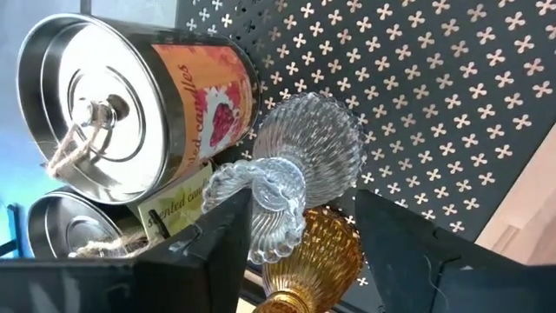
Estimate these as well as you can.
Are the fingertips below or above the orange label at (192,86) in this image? The fingertips appear below the orange label at (192,86) in the image.
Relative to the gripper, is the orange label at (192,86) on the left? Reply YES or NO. YES.
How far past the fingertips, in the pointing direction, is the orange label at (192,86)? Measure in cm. I'd say 2.0 cm.
